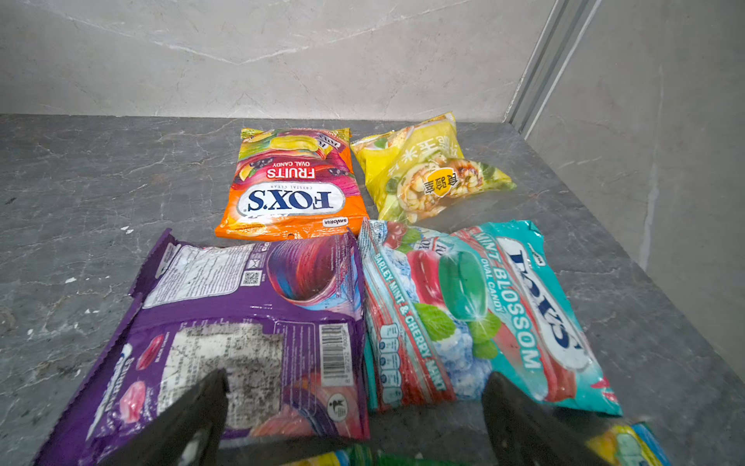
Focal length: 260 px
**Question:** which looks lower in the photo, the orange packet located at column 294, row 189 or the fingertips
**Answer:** the fingertips

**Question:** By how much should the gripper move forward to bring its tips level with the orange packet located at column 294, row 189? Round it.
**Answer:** 17cm

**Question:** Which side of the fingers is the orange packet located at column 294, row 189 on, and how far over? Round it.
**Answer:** left: 6cm

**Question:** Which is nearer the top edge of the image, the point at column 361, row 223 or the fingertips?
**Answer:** the point at column 361, row 223

